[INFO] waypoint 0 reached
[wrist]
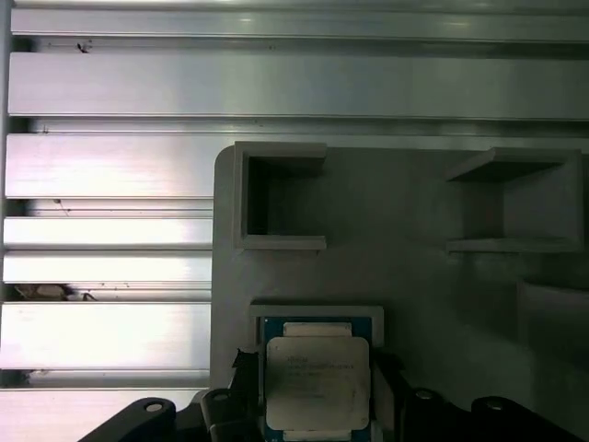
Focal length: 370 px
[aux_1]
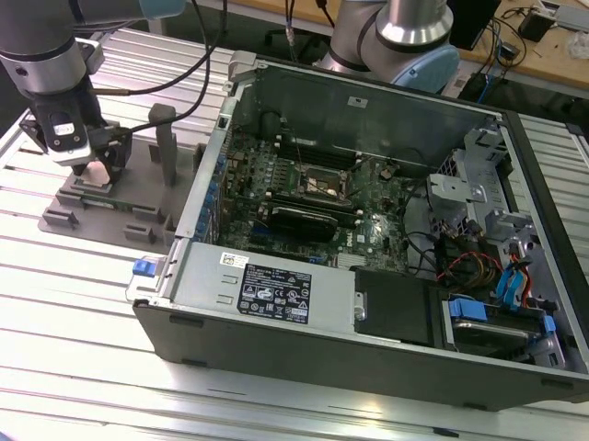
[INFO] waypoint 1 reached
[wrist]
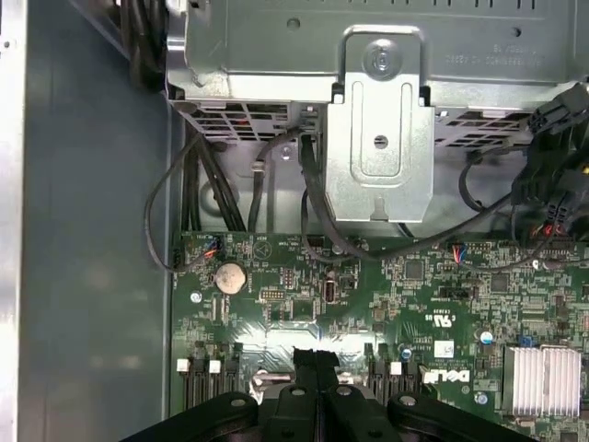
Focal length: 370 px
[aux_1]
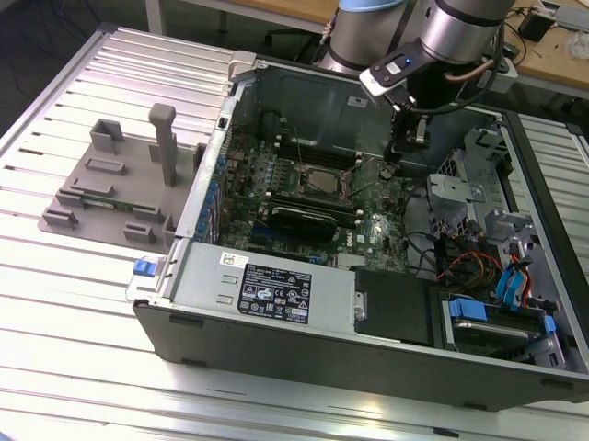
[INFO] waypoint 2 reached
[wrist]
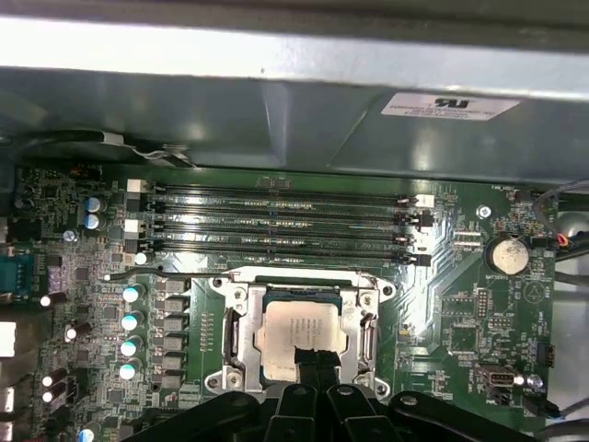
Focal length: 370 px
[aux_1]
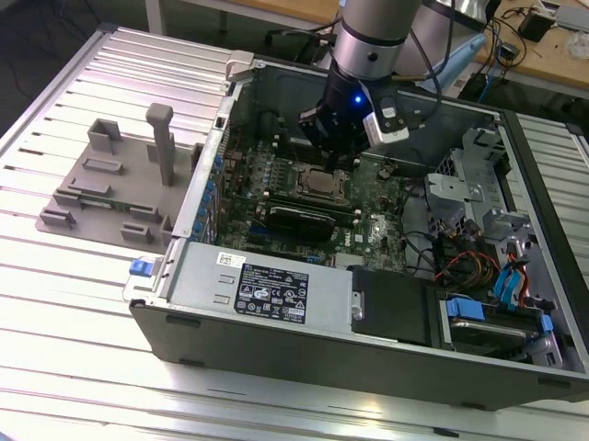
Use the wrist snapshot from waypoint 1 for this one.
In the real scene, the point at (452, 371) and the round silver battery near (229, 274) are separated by 16.6 cm, point to point.
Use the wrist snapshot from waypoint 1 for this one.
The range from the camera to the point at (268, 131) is 22.4 cm.
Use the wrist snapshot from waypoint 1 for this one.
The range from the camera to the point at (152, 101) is 21.2 cm.
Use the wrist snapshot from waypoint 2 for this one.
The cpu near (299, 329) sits 19.5 cm from the camera.
